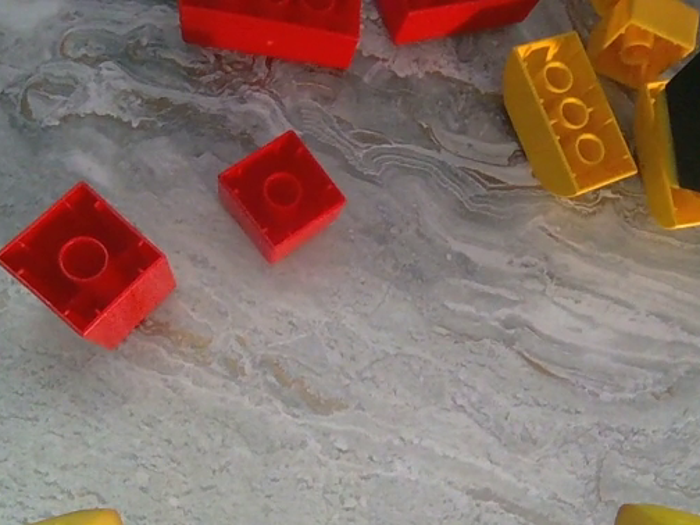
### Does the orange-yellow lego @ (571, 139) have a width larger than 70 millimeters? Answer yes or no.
no

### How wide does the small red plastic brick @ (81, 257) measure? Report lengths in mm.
43 millimeters

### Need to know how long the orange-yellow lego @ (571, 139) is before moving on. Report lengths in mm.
64 millimeters

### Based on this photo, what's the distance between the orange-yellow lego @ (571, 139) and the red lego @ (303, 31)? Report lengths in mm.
113 millimeters

